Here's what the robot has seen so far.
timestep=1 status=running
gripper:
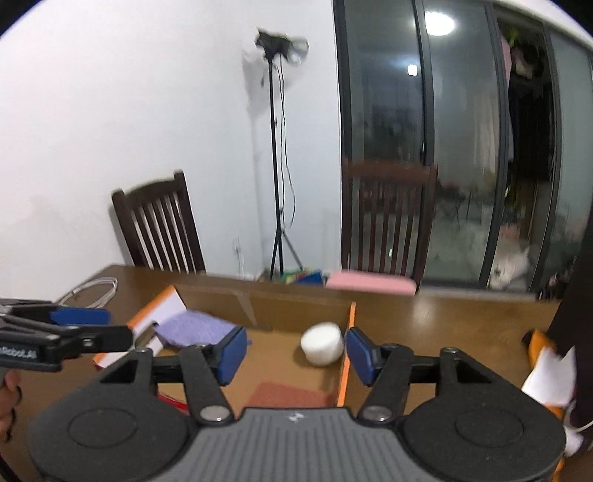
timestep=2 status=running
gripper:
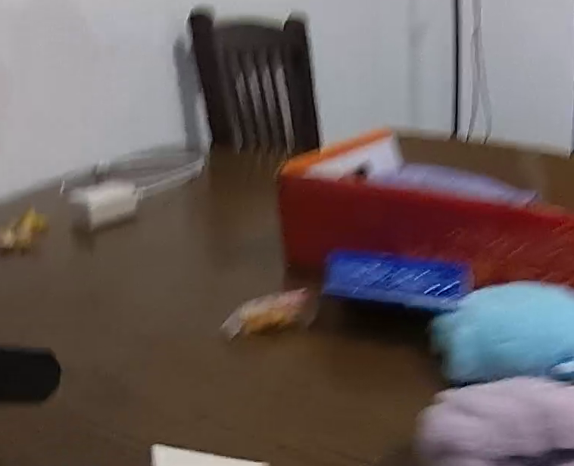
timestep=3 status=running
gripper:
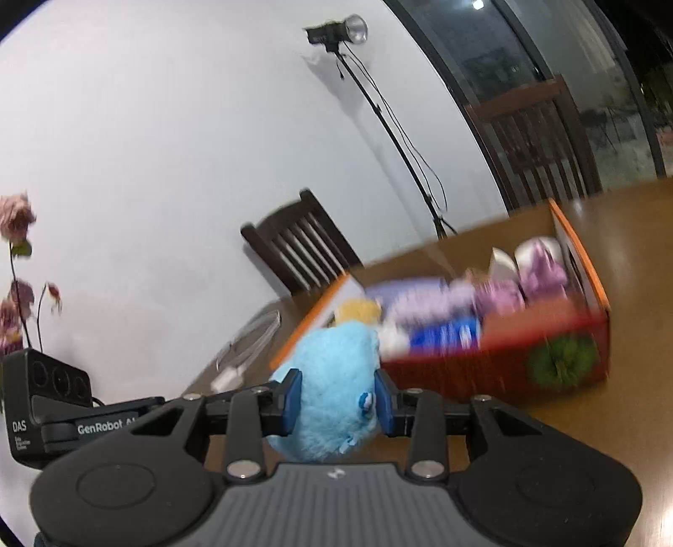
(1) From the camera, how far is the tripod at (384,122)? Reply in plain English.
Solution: In camera coordinates, the tripod at (384,122) has a depth of 1.43 m.
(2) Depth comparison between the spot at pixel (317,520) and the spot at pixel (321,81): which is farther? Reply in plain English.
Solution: Of the spot at pixel (317,520) and the spot at pixel (321,81), the one sitting further away is the spot at pixel (321,81).
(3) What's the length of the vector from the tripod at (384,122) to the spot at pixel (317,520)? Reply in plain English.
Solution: A straight line from the tripod at (384,122) to the spot at pixel (317,520) would be 1.73 m long.
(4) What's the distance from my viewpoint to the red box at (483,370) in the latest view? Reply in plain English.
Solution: Relative to the camera, the red box at (483,370) in the latest view sits at a depth of 0.20 m.
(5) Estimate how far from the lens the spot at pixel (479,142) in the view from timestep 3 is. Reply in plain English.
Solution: Seen from the camera, the spot at pixel (479,142) in the view from timestep 3 lies at a depth of 1.48 m.
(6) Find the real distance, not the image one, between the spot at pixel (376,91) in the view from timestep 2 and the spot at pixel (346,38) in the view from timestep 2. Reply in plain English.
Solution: Straight-line distance, the spot at pixel (376,91) in the view from timestep 2 to the spot at pixel (346,38) in the view from timestep 2: 0.28 m.
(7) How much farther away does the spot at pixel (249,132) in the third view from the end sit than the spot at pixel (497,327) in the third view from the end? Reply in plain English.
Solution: The front-to-back separation from the spot at pixel (497,327) in the third view from the end back to the spot at pixel (249,132) in the third view from the end is 1.28 m.
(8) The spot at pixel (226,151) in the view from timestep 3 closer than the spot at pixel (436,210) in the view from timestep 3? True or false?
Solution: True
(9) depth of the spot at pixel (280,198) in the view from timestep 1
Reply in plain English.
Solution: The z-distance from the camera to the spot at pixel (280,198) in the view from timestep 1 is 1.86 m.
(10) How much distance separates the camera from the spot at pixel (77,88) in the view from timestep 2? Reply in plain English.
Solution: The spot at pixel (77,88) in the view from timestep 2 lies at roughly 0.78 m from the camera.
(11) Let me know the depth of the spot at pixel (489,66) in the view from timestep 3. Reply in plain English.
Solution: The camera is separated from the spot at pixel (489,66) in the view from timestep 3 by 1.23 m.
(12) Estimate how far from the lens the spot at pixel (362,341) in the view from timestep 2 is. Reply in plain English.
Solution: The spot at pixel (362,341) in the view from timestep 2 appears at a camera distance of 0.30 m.
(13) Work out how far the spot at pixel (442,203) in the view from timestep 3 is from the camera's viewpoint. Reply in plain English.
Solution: Measured from the camera, the spot at pixel (442,203) in the view from timestep 3 is 1.75 m away.
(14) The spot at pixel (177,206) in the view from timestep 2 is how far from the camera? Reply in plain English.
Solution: The camera sees the spot at pixel (177,206) in the view from timestep 2 at a depth of 0.57 m.
